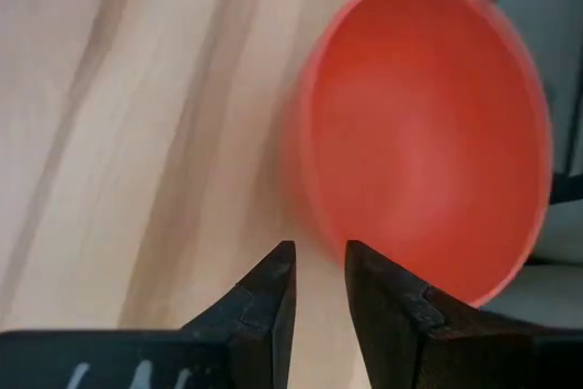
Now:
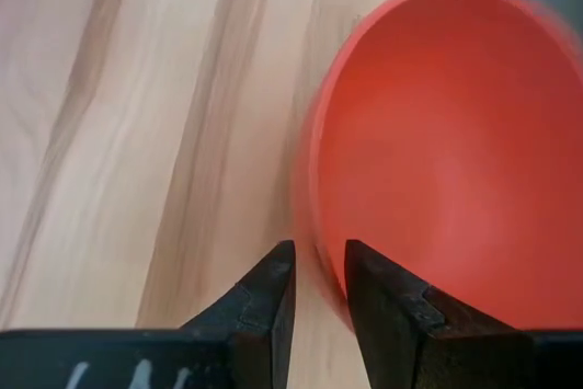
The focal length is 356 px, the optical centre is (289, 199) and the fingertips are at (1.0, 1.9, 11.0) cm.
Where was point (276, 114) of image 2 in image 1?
[267, 84]
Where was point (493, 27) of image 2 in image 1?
[453, 21]
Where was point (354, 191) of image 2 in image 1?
[330, 158]
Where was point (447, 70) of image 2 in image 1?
[415, 56]
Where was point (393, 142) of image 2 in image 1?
[367, 118]
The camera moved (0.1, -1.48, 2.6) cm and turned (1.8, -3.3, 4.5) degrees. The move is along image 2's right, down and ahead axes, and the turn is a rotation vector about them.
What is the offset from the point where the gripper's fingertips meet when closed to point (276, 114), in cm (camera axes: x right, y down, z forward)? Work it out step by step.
In image 1: (267, 84)
Lens distortion: small
Without the rotation = (267, 84) rotated by (-1.8, 3.3, -4.5) degrees = (279, 98)
Disparity in y = 98 − 114 = -16 px
Pixels from centre = 98 − 199 = -101 px
Depth = (focal length × move down − pixels from centre × move ahead) / disparity = (356 × (-1.48) − (-101) × 2.6) / (-16) = (-526.88 − (-262.6)) / (-16) = -264.28 / (-16) = 16.5 cm
Right of the camera = (x − centre x) × depth / focal length = (276 − 289) × 16.5 / 356 = -0.6 cm
Down from the camera = (y − centre y) × depth / focal length = (114 − 199) × 16.5 / 356 = -3.9 cm
From the fingertips = (right, down, depth) − fingertips = (-0.6, -3.9, 16.5) − (1.0, 1.9, 11.0) = (-1.6, -5.8, 5.5) cm
Would the fingertips close on that exact spot? no
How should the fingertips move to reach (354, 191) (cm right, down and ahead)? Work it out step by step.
In image 1: (330, 158)
Lens distortion: small
Without the rotation = (330, 158) rotated by (-1.8, 3.3, -4.5) degrees = (348, 165)
Disparity in y = 165 − 191 = -26 px
Pixels from centre = 165 − 199 = -34 px
Depth = (focal length × move down − pixels from centre × move ahead) / disparity = (356 × (-1.48) − (-34) × 2.6) / (-26) = (-526.88 − (-88.4)) / (-26) = -438.48 / (-26) = 16.9 cm
Right of the camera = (x − centre x) × depth / focal length = (354 − 289) × 16.9 / 356 = 3.1 cm
Down from the camera = (y − centre y) × depth / focal length = (191 − 199) × 16.9 / 356 = -0.4 cm
From the fingertips = (right, down, depth) − fingertips = (3.1, -0.4, 16.9) − (1.0, 1.9, 11.0) = (2.1, -2.3, 5.9) cm
Would the fingertips close on that exact spot? no
